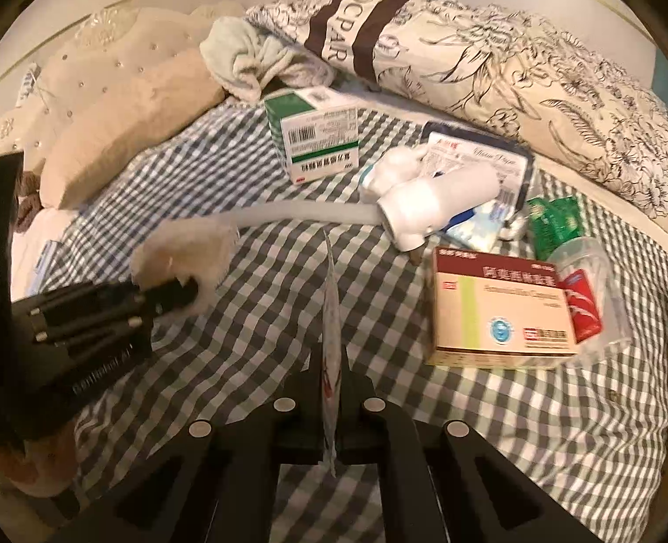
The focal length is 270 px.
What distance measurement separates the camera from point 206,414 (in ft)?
0.442

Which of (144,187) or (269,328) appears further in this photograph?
(144,187)

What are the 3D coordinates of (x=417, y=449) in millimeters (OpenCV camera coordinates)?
(22, 46, 57)

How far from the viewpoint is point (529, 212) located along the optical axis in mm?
188

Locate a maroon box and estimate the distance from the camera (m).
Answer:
[499,311], 0.138 m

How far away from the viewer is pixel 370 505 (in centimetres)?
10.2

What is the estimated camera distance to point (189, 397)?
0.145m

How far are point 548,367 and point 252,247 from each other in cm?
25.0

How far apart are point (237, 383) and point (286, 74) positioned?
59.6cm

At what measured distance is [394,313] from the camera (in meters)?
0.177

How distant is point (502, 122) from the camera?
0.993 feet

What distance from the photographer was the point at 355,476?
0.387ft

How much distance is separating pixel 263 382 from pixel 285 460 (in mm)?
95

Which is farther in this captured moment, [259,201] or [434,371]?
[259,201]

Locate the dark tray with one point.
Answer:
[525, 180]

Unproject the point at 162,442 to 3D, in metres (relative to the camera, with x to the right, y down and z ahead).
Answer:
(-0.110, 0.110, 0.123)

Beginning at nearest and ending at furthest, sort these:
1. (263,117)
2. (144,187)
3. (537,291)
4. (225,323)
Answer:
(537,291), (225,323), (144,187), (263,117)

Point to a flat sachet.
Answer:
(331, 329)

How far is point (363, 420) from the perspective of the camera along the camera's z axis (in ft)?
0.244

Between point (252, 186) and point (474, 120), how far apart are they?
0.338 metres
